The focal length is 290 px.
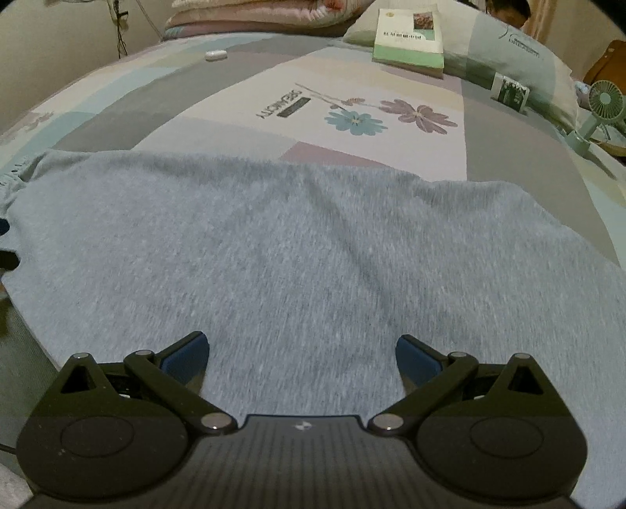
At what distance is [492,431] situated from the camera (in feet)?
0.14

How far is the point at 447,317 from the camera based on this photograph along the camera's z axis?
15.2 cm

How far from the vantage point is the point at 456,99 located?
40.6 cm

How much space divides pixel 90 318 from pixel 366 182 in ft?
0.72

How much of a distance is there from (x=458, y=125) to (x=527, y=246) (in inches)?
9.60

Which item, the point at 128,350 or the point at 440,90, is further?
the point at 440,90

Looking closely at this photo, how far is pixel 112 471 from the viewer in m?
0.03

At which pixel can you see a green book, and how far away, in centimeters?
[409, 42], 49.4 centimeters

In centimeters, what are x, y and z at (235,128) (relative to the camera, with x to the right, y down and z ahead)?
(-7.6, -15.5, 28.8)

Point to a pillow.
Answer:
[516,51]

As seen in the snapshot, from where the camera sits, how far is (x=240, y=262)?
0.571ft

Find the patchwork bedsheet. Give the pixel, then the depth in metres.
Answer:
(360, 117), 0.319 metres

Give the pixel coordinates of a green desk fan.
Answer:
(598,109)

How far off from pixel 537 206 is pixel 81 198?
43.0 cm

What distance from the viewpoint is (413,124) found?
0.32 metres

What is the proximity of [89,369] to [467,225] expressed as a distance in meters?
0.24

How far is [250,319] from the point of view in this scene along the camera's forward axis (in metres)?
0.15

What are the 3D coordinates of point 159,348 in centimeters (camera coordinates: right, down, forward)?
(-7.9, 4.3, 14.0)

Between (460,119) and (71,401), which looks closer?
(71,401)

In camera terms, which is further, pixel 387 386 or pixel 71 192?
pixel 71 192

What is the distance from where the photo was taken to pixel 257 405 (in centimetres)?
12.7
